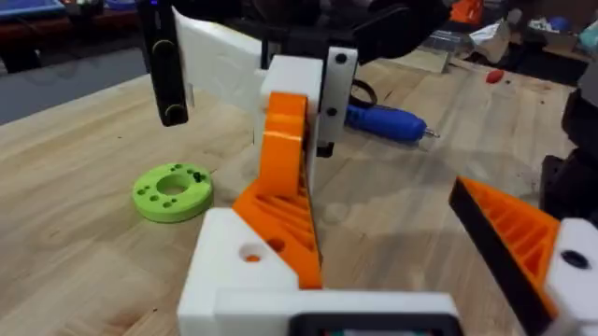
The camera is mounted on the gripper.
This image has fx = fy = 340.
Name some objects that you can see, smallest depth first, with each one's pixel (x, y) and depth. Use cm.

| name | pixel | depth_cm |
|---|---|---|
| orange plastic object | [529, 233] | 10.1 |
| orange plastic object | [285, 123] | 16.2 |
| green plastic ring | [170, 192] | 40.7 |
| blue screwdriver | [398, 125] | 52.0 |
| small red object | [494, 76] | 77.2 |

